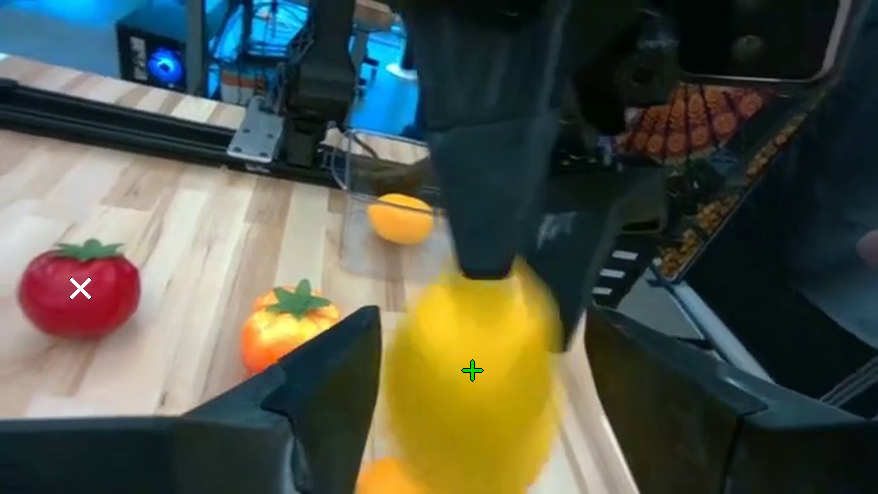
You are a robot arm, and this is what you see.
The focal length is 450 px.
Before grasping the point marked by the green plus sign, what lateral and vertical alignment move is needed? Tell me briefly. That's 0.3 cm to the left and 0.8 cm down.
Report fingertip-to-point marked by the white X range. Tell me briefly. Distance is 32.0 cm.
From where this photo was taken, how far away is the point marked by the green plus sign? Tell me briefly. 10.7 cm, roughly.
